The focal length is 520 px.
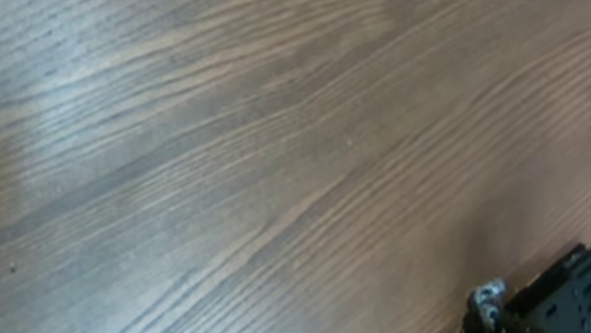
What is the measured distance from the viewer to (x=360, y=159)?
0.442m

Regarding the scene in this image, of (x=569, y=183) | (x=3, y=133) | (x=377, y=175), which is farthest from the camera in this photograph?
(x=569, y=183)

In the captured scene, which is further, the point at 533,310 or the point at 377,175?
the point at 533,310

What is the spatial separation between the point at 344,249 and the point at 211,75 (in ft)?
0.604

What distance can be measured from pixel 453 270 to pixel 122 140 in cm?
33.1

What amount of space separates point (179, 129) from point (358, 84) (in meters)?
0.158

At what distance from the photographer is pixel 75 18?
31.5 cm

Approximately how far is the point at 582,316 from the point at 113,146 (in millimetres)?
487

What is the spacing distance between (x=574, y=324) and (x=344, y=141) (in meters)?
0.314

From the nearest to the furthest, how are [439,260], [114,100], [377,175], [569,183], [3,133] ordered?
[3,133] < [114,100] < [377,175] < [439,260] < [569,183]

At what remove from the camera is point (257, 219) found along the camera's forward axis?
0.399 metres

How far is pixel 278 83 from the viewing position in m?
0.396

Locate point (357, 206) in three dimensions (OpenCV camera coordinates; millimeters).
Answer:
(49, 33, 446)

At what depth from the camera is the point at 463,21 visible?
485mm

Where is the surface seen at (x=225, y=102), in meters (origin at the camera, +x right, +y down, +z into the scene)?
(-0.052, -0.048, 0.376)

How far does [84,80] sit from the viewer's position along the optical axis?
32.2cm

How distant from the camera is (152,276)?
0.361 meters

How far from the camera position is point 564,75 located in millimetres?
561

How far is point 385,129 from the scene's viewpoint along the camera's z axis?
453 mm

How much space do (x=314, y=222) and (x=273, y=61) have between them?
13.3 centimetres

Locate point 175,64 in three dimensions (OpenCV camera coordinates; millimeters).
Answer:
(-85, -72, 353)

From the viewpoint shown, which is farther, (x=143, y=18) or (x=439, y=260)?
(x=439, y=260)

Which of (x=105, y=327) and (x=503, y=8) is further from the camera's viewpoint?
(x=503, y=8)
